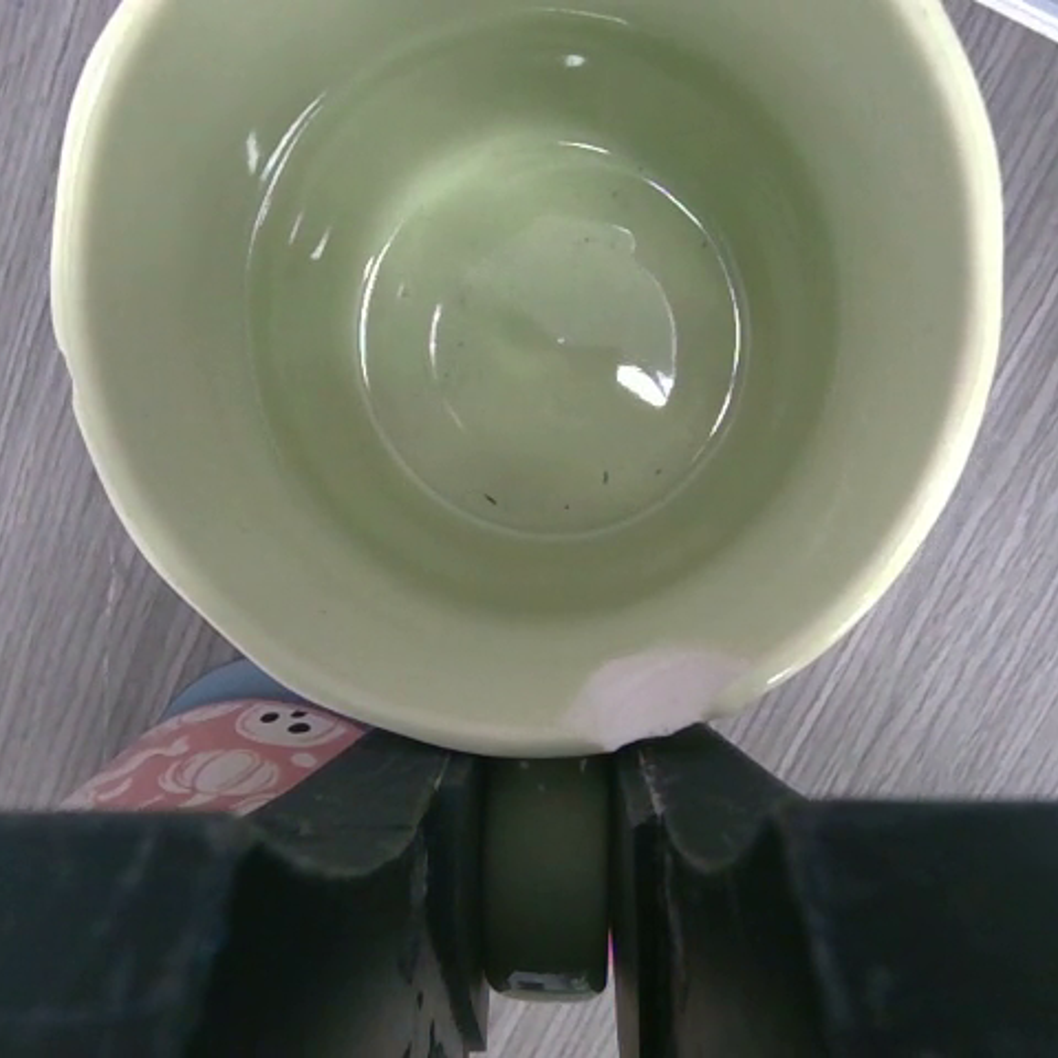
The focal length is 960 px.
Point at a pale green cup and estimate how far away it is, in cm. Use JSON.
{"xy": [525, 274], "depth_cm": 13.5}
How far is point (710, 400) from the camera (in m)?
0.135
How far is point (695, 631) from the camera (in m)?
0.105
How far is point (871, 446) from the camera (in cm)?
10.2
